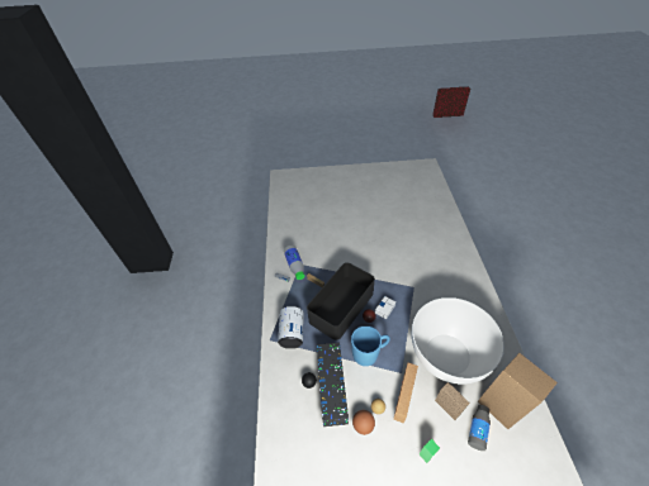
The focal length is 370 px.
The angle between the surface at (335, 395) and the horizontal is 0 deg.
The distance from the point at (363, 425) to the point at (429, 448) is 16.1 cm.
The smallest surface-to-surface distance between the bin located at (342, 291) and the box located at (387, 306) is 4.1 cm.
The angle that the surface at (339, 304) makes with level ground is 0 deg.
